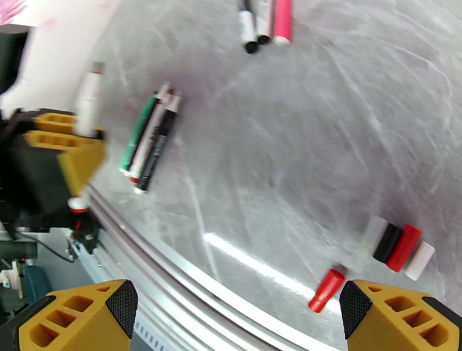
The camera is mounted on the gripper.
hand-frame displacement to the pink pen near (283, 16) = 5.0 cm right, 14.1 cm up, 22.6 cm forward
the red pen cap near (332, 282) depth along approach from the gripper tips = 5.8 cm
the red pen cap near (332, 282) lateral position vs fingertips = 7.6 cm right
